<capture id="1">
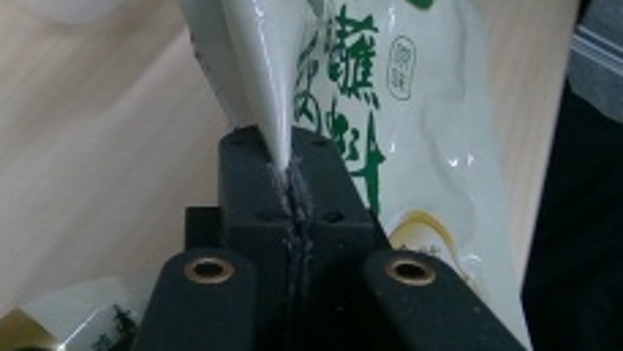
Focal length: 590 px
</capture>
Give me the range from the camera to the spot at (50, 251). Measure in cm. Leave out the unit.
19.0
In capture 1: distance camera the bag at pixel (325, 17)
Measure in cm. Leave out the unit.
12.8
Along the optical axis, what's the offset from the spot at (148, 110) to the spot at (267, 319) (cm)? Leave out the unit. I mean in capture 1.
-14.6
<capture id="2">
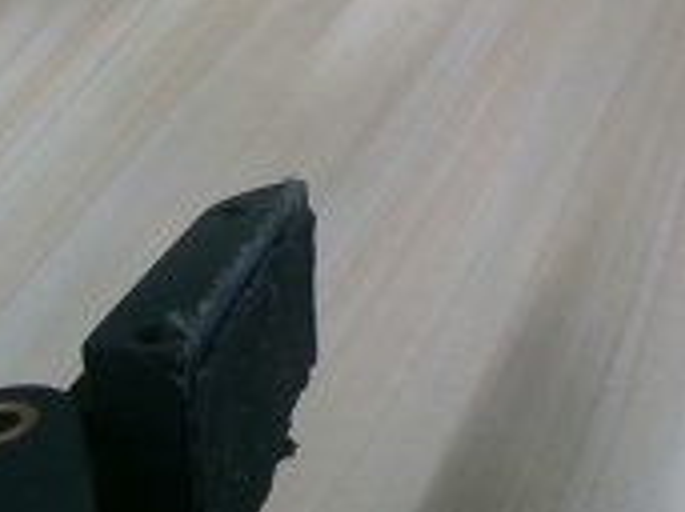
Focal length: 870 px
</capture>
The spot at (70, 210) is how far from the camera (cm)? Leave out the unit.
18.0
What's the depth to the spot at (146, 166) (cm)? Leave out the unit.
18.4
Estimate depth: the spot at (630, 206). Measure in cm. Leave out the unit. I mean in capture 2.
17.9
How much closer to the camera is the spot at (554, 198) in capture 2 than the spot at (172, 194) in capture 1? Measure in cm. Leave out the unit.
3.4
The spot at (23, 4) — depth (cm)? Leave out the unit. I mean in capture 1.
22.8
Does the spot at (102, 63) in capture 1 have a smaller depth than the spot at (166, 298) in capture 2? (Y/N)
N.
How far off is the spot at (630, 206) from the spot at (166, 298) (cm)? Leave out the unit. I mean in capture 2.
12.7
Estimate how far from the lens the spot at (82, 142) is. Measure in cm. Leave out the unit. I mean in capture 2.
18.7
